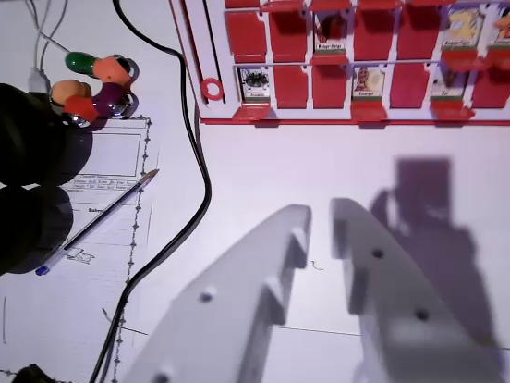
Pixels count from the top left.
<question>What displacement of the labelled card located at (368, 79), in camera-frame left/right, up/down and forward/back, would make it coincide with the pen located at (57, 254)? (Unit: centimeters) Positive means right and down and forward. Answer in JSON.</question>
<answer>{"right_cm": -27.6, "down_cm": 15.0, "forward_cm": 4.0}</answer>
<question>Is the labelled card more than 5 cm wide from edge to edge? Answer in JSON.</question>
<answer>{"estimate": false}</answer>
